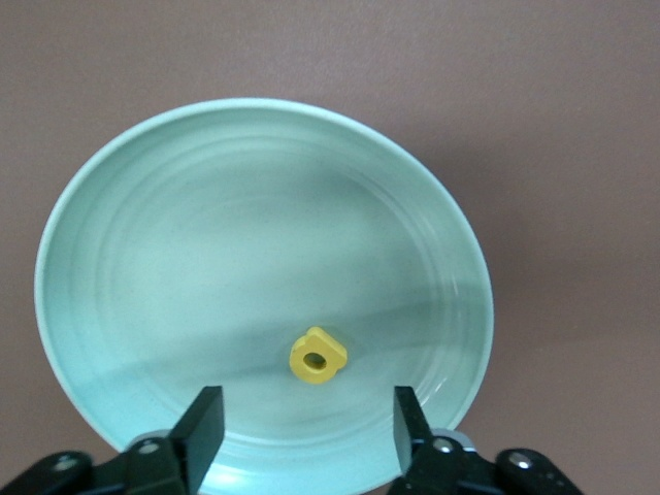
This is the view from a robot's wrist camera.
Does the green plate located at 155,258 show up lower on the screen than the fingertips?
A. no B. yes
A
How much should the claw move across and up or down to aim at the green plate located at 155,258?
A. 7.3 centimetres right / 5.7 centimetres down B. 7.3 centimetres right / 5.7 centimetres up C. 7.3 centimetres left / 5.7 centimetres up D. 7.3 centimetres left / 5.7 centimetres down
C
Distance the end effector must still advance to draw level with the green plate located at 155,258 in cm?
2.7 centimetres
